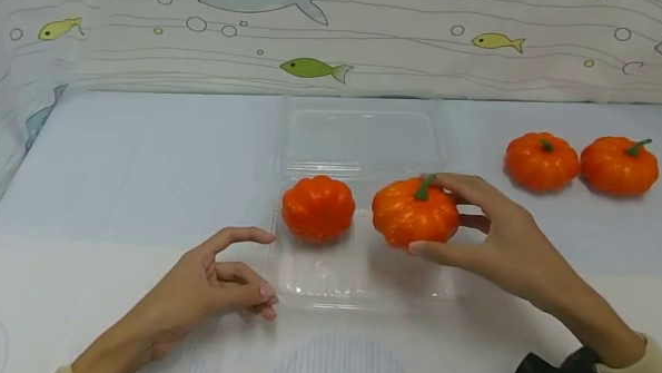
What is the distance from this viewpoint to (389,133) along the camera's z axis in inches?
27.92

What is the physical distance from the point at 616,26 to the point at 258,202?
1.711 ft

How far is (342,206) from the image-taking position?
0.577m

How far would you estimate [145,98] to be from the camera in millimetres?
752

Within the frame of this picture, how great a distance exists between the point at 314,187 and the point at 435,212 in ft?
0.443

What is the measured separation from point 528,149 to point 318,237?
0.949 feet

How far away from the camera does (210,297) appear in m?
0.486

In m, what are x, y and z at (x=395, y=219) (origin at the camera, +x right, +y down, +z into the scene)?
(0.058, 0.032, 0.497)

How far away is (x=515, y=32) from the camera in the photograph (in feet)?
2.210

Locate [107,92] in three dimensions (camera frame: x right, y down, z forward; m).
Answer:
(-0.336, -0.154, 0.755)

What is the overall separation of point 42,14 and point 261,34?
27.2cm

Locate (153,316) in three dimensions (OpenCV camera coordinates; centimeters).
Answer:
(-15.1, 12.0, 46.3)

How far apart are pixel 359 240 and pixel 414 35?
30.6cm

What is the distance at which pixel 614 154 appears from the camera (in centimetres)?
65.7

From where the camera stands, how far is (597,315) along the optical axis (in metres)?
0.434

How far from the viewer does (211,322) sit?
1.841 feet

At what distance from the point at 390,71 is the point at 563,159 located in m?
0.257

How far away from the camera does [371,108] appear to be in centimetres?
74.4
